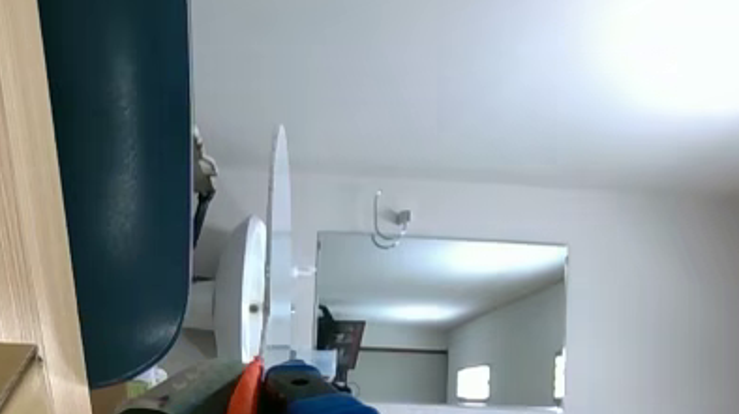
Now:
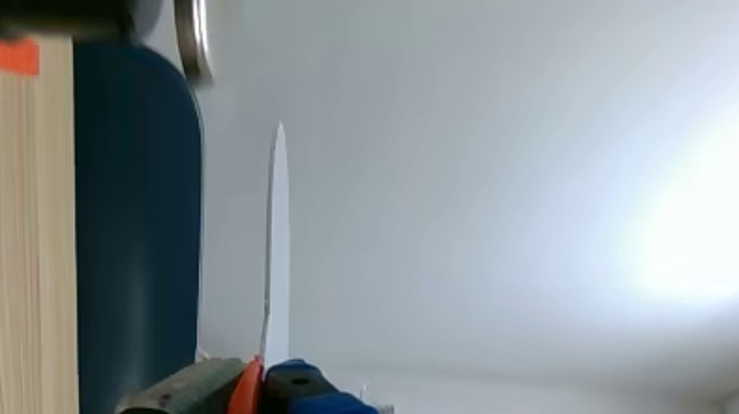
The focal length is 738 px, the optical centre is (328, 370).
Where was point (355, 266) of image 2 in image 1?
[367, 57]
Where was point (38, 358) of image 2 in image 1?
[7, 156]
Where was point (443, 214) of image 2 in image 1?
out of view
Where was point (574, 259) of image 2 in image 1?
[609, 43]
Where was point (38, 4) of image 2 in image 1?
moved
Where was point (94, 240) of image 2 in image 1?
[62, 15]
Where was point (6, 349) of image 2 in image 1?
out of view
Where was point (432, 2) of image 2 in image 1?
out of view
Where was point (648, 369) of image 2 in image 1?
[678, 169]
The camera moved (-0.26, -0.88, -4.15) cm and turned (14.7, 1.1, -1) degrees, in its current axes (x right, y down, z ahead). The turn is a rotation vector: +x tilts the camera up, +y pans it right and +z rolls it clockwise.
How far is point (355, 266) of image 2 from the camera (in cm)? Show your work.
Match in image 1: (367, 57)
Lens distortion: small
With the camera's turn undone = (367, 57) rotated by (-14.7, -1.1, 1) degrees = (354, 263)
Shift in y = 263 - 266 = -3 px, too small to triangulate
Estimated depth: about 200.6 cm
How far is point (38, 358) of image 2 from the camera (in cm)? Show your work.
Match in image 1: (7, 156)
Lens distortion: small
With the camera's turn undone = (7, 156) rotated by (-14.7, -1.1, 1) degrees = (5, 345)
Shift in x = 5 - 38 = -33 px
Pixels from centre = 5 - 328 = -323 px
Depth = (focal length * move right - pixels from centre * move ahead) / shift = (738 * (-0.26) - (-323) * (-4.15)) / (-33) = (-191.88 - 1340.45) / (-33) = -1532.33 / (-33) = 46.4 cm
